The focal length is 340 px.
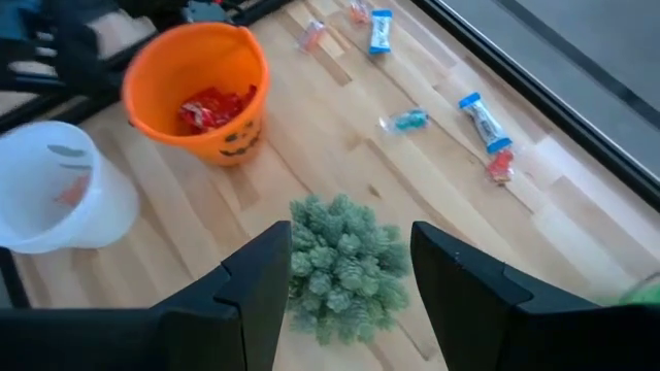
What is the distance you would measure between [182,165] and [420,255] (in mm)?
462

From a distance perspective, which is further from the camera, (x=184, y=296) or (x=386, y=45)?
(x=386, y=45)

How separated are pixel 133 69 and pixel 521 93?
1.744ft

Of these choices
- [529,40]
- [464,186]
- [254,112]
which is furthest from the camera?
[529,40]

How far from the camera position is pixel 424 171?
46.8 centimetres

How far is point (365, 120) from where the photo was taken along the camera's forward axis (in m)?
0.502

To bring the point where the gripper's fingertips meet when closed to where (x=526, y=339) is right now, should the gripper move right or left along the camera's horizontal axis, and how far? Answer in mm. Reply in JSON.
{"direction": "right", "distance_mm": 22}

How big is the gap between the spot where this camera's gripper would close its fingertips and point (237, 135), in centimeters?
31.1

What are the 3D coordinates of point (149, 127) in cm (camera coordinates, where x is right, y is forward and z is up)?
(-19.9, 37.2, 6.3)

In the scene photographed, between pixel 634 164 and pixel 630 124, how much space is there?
1307 millimetres

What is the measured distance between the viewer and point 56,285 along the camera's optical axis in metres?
0.434

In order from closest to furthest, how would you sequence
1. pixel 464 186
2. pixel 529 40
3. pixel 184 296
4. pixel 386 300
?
pixel 184 296 < pixel 386 300 < pixel 464 186 < pixel 529 40

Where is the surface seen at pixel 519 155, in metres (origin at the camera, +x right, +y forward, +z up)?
(0.269, 0.470, 0.040)

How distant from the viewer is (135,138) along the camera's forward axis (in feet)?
1.671

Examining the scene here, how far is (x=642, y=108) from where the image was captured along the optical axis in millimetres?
1423

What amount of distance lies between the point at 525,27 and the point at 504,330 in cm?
196.6

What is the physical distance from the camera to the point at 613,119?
1.409 metres

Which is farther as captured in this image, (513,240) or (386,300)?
(513,240)

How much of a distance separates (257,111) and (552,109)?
0.414 m

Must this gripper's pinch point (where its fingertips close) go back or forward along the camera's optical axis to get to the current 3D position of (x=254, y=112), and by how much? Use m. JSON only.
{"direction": "forward", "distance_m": 0.258}

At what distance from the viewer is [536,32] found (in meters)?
1.594

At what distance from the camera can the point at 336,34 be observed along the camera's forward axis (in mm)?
564

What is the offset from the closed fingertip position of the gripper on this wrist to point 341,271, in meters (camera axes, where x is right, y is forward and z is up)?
(0.001, 0.182, -0.058)

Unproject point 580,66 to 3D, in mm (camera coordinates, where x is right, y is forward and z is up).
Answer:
(1147, 1514, 534)

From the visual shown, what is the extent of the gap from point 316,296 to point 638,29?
211.7 cm

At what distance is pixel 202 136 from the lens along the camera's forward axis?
1.158 ft

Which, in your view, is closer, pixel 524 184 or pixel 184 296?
pixel 184 296
